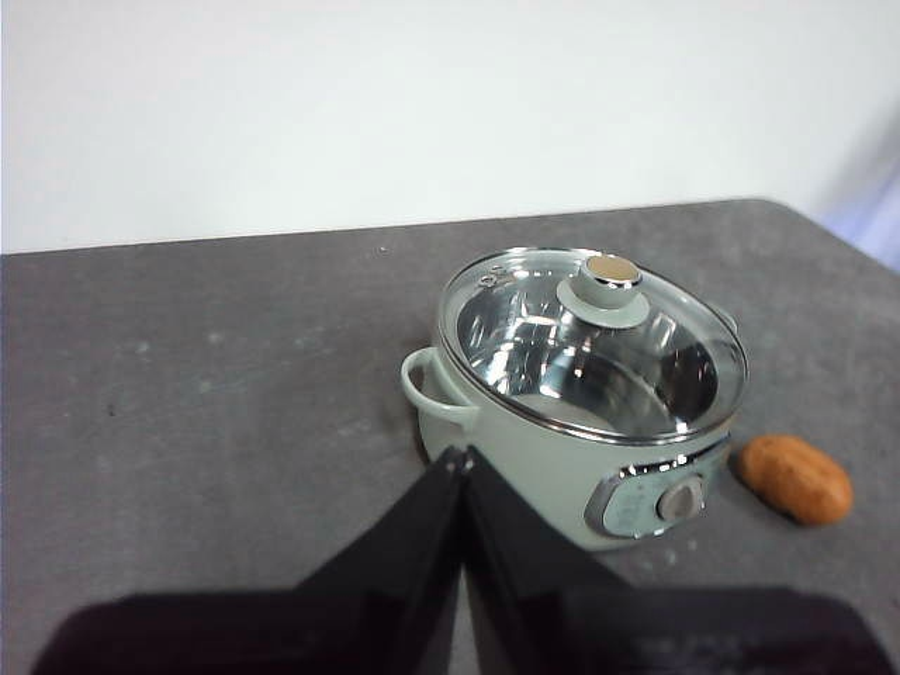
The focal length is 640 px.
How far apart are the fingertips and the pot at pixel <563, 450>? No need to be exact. 29 centimeters
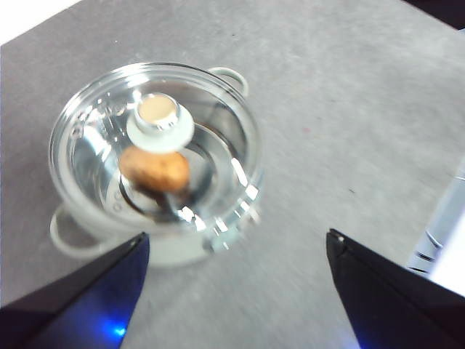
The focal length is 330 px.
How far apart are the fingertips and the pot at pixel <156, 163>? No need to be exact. 29 centimeters
